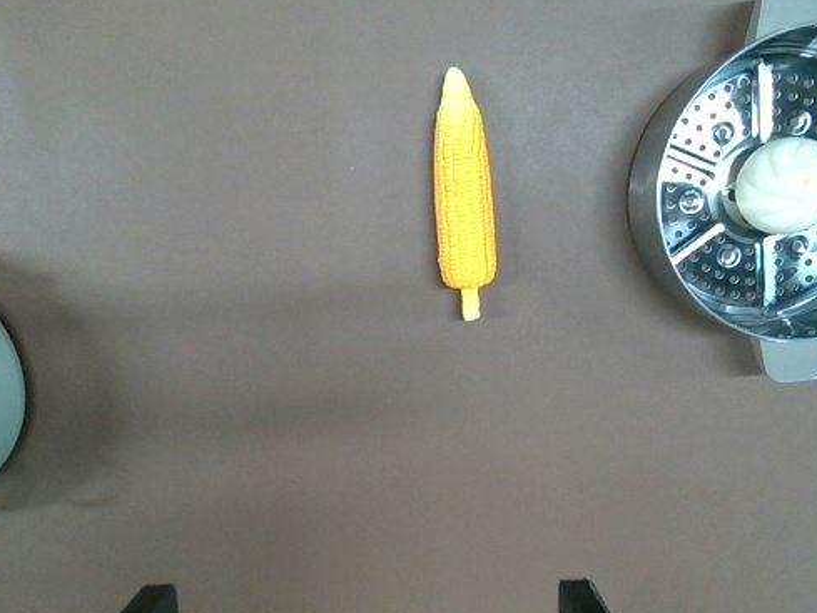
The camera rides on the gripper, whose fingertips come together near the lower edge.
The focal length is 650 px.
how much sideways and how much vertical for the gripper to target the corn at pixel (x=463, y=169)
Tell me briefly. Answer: The offset is 5.6 cm right and 17.0 cm up.
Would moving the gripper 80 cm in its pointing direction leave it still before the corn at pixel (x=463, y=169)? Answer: No
